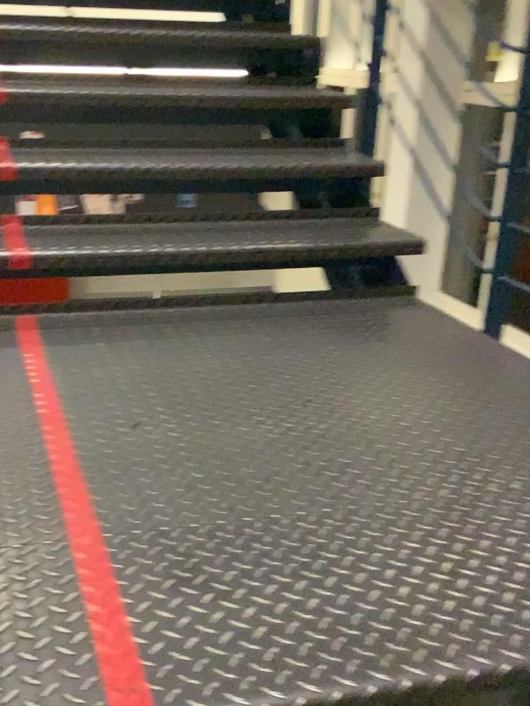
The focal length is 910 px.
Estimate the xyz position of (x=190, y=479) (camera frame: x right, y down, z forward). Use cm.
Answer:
(-12, 21, 149)

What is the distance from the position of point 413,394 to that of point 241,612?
87cm

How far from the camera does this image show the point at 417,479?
1.54 m

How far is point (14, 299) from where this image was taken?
231cm

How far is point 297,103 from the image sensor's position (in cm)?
317

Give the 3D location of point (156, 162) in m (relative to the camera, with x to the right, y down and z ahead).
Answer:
(-0.34, -0.59, 2.84)

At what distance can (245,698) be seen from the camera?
3.27 ft

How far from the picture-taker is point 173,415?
1.75 meters

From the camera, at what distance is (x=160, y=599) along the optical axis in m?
1.16

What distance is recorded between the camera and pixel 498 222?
2.38m

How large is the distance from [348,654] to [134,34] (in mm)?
2574

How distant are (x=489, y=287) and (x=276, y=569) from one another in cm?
141

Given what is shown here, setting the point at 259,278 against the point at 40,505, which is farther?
the point at 259,278

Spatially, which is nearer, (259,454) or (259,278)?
(259,454)

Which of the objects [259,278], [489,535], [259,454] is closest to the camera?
[489,535]

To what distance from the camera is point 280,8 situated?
3596mm

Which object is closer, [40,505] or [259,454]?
[40,505]

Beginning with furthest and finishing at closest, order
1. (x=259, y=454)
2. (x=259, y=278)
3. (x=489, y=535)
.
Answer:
(x=259, y=278)
(x=259, y=454)
(x=489, y=535)

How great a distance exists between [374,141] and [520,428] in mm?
1514

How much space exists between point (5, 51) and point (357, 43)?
116 centimetres

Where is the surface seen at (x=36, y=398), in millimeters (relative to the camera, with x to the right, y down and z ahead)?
(-453, 90, 1779)

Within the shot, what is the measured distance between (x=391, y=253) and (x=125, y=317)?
0.83m

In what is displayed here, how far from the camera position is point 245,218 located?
2.70 meters
